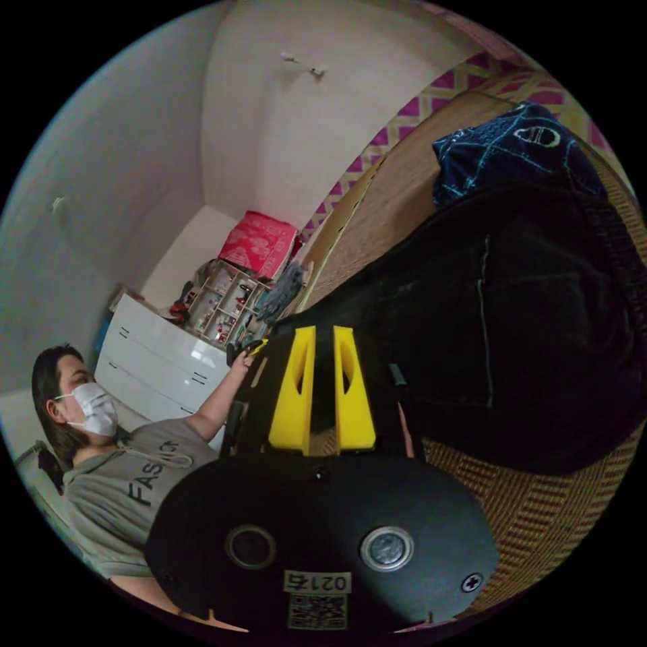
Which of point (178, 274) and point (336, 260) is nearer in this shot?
point (336, 260)

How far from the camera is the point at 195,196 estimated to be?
2600mm

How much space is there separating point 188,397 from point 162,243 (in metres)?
2.71

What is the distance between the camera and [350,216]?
3.580 feet

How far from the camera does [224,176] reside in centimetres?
231.7

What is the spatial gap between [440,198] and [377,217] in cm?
45.2

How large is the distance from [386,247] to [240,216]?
3.82 metres

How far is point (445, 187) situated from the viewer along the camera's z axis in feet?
0.81

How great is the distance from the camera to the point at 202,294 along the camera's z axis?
3.03 metres

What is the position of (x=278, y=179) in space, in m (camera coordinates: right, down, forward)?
(-0.680, -2.117, 2.211)

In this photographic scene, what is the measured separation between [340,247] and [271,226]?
2.68m

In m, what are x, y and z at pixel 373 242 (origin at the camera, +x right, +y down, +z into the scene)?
(0.158, -0.277, 0.581)

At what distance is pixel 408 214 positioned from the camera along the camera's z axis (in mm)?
454

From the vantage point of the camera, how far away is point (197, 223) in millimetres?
2971

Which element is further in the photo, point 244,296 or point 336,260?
point 244,296

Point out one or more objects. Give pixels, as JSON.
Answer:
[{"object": "mat", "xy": [539, 512]}, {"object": "person", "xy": [121, 472]}, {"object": "jeans", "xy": [512, 317]}, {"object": "navy patterned garment", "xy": [505, 151]}]

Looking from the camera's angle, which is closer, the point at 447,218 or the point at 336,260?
the point at 447,218

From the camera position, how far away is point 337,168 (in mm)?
1801
